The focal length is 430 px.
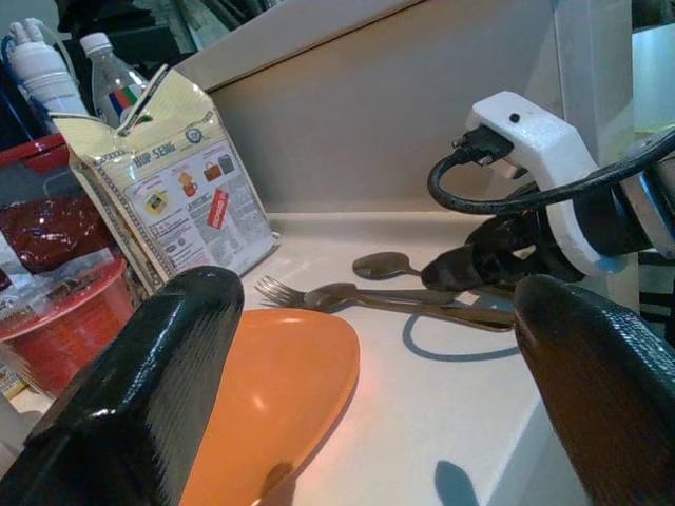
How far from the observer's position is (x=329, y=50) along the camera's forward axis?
0.379 m

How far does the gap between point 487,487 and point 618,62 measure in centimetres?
30.9

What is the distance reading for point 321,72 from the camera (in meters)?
0.398

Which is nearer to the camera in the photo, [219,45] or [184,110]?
[219,45]

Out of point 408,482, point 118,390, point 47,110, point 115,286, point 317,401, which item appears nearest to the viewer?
point 118,390

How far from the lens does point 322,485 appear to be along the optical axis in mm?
224

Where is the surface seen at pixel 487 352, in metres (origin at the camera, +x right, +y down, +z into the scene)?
(0.092, 0.061, 0.268)

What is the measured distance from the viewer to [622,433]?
0.065m

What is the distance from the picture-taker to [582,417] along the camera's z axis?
0.246ft

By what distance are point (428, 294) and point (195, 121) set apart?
31.7 cm

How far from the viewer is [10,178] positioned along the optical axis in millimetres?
480

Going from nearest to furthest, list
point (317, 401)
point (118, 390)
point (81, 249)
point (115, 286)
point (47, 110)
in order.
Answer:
point (118, 390)
point (317, 401)
point (115, 286)
point (81, 249)
point (47, 110)

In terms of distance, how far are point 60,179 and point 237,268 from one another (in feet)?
0.783

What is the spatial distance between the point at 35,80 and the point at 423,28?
54.1 cm

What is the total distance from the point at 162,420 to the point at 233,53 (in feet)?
1.413

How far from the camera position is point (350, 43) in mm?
363

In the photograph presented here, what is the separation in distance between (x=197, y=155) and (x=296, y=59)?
0.148m

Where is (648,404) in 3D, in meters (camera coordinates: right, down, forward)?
(0.044, 0.021, 0.061)

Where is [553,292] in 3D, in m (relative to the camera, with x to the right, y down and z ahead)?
(0.044, 0.008, 0.089)

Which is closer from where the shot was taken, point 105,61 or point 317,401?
point 317,401

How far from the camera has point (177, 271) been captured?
1.481ft

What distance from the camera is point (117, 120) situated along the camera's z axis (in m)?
0.487

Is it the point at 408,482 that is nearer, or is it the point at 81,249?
the point at 408,482
